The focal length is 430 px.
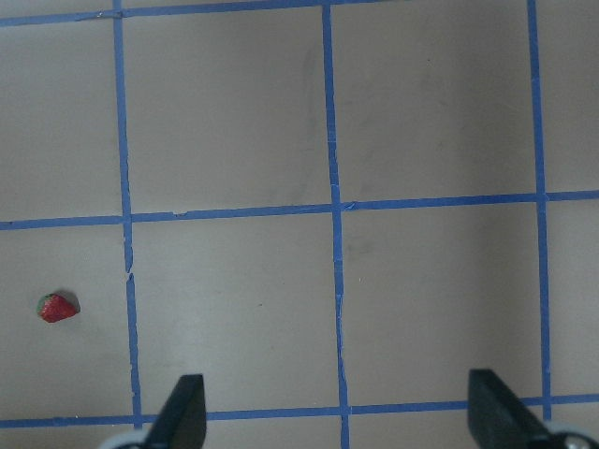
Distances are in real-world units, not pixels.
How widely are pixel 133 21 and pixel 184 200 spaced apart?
0.697ft

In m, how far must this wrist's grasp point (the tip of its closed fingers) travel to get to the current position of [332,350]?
0.358

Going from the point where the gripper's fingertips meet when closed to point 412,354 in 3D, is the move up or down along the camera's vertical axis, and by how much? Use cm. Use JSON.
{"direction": "down", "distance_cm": 9.2}

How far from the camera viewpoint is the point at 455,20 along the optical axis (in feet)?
1.611

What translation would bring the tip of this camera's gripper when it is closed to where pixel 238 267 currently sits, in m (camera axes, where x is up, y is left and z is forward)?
(0.010, 0.085, 0.344)

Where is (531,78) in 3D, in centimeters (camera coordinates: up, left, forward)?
(16.9, -26.2, 49.2)

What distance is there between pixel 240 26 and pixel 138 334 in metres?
0.375

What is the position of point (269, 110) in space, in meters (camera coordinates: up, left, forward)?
(0.132, 0.036, 0.498)

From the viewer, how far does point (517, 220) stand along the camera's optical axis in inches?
19.63

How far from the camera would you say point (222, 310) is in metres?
0.506

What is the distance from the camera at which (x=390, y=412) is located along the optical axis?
50.9cm

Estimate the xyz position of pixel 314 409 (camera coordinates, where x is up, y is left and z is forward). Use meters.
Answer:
(-0.215, -0.015, 0.509)

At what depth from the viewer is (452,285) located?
50.2cm

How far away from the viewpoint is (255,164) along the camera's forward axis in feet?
1.641

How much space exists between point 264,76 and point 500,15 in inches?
10.87

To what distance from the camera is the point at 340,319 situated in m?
0.505

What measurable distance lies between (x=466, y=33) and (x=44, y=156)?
1.656 ft

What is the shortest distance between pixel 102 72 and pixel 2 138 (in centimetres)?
14.1

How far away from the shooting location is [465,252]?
1.643 feet

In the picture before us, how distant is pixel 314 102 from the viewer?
0.497 metres

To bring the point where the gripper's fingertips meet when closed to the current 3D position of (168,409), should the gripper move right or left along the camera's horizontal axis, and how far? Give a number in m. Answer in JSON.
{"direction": "left", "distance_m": 0.050}

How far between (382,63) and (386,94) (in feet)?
0.119
